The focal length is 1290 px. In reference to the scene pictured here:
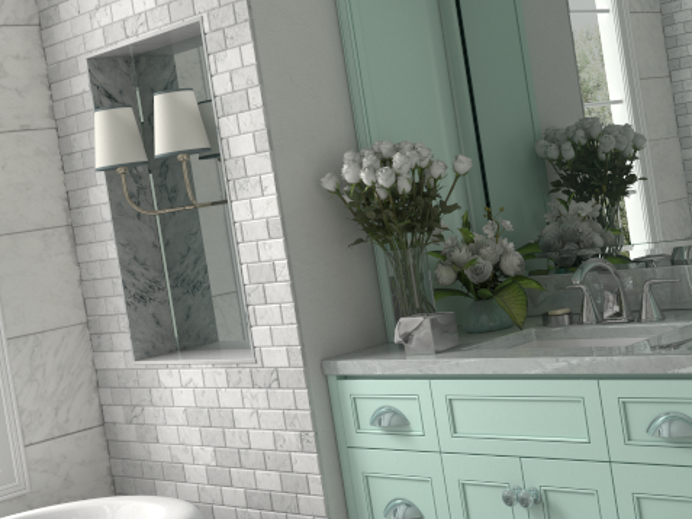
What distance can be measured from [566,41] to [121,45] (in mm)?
1515

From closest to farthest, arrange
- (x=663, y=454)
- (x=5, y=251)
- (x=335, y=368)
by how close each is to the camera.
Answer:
1. (x=663, y=454)
2. (x=335, y=368)
3. (x=5, y=251)

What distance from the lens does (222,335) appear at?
179 inches

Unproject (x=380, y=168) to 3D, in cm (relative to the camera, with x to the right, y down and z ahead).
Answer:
(10, -27, 378)

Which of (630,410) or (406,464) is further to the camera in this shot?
(406,464)

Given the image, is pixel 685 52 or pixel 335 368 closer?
pixel 685 52

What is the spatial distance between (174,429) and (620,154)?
1.81 meters

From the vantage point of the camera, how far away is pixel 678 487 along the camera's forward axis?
122 inches

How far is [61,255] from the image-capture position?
15.7 feet

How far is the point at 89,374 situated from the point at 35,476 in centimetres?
41

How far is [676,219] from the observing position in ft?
12.5

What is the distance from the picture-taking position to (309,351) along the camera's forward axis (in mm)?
3972

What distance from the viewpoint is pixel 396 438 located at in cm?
380

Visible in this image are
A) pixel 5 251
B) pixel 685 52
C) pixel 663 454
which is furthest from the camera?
pixel 5 251

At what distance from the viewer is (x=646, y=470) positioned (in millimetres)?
3149

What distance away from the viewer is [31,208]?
4.72m

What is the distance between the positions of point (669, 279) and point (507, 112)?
90 cm

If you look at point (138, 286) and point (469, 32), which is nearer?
point (469, 32)

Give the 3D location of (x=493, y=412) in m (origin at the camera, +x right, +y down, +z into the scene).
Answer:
(0.40, 0.42, 3.51)

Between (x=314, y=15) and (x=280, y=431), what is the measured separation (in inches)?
52.0

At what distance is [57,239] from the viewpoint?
188 inches

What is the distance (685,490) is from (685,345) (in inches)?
13.9

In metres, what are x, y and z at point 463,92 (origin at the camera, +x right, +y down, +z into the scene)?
(0.40, -0.57, 4.35)
